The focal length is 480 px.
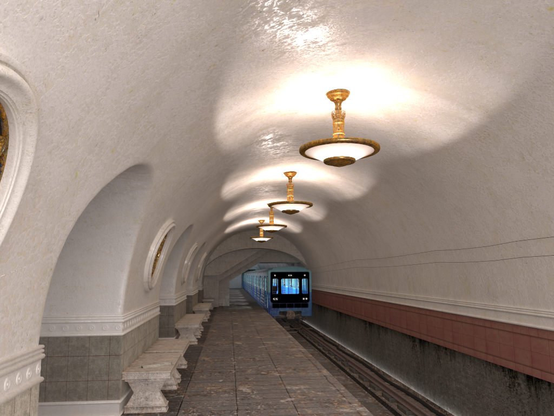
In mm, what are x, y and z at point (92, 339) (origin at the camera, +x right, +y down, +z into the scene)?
(-2327, 1659, 6042)

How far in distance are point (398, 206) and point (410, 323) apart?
10.1 feet

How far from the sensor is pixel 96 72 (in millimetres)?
2810

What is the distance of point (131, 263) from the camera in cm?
623

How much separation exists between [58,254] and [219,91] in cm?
222

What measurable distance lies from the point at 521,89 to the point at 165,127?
3583 millimetres

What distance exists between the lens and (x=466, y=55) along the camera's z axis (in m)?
4.76

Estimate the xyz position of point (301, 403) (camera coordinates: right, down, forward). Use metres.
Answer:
(0.33, 2.64, 6.49)

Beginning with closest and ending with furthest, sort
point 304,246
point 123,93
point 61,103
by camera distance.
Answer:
point 61,103 < point 123,93 < point 304,246

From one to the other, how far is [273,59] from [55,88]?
2597mm

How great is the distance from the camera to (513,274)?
23.2ft

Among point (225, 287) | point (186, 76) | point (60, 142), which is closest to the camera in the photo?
point (60, 142)

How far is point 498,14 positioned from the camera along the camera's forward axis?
13.3ft

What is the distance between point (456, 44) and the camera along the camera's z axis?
15.2 feet

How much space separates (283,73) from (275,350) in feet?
24.5

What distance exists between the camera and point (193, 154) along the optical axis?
20.2ft

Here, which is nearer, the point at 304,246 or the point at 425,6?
the point at 425,6

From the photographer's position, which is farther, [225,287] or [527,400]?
[225,287]

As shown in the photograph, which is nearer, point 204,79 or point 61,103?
point 61,103

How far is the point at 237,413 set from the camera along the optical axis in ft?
19.7

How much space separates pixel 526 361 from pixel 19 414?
6.50m

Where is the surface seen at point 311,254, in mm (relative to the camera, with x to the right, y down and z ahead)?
(1611, 2194, 22492)

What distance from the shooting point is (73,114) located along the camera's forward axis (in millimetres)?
2872
